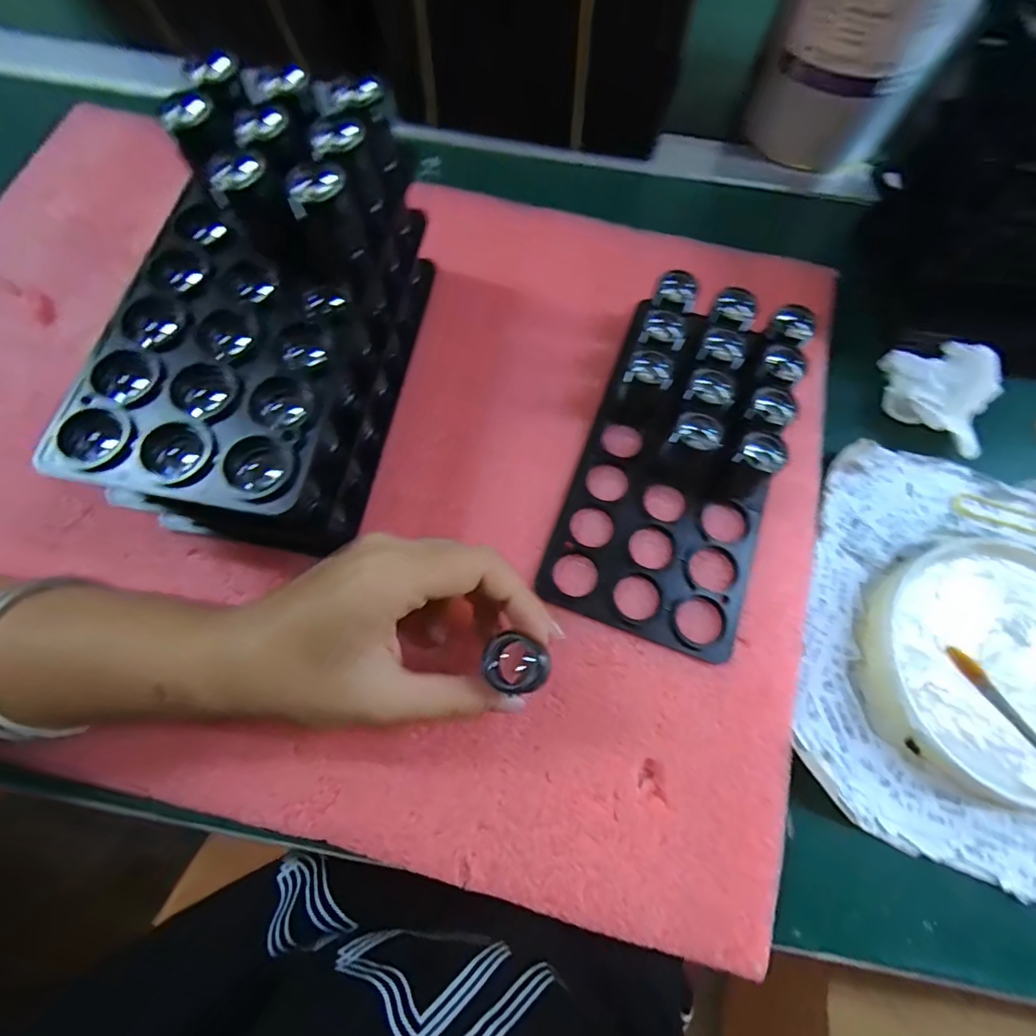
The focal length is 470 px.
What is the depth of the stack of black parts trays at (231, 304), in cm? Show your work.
Edges: (362, 79), (201, 532)
True size ≈ 22.3 cm
Apparent size = √((362 - 201)² + (532 - 79)²) = 481 px
Distance = focal length · true size / apparent size = 470 · 22.3 / 481 = 21.8 cm
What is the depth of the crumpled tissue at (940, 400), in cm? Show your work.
Edges: (883, 391), (1003, 391)
True size ≈ 6.7 cm
Apparent size = 1003 - 883 = 120 px
Distance = focal length · true size / apparent size = 470 · 6.7 / 120 = 26.2 cm
